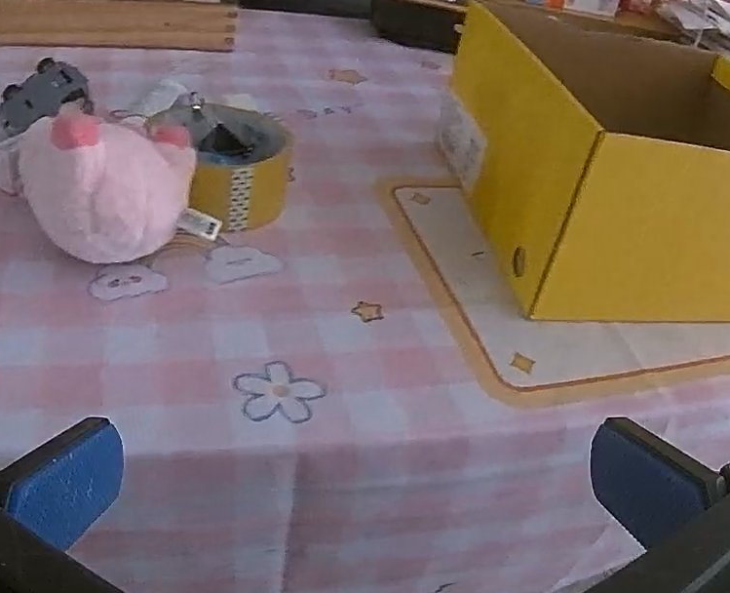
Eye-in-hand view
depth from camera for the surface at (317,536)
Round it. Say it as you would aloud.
thirty-four centimetres
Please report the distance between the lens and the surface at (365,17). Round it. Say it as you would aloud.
eighty centimetres
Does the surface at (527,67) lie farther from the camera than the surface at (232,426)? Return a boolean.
true
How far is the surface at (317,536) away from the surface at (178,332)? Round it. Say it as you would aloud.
twelve centimetres
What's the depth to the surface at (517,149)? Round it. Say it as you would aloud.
forty-one centimetres
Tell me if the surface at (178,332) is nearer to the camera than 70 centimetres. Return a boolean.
true
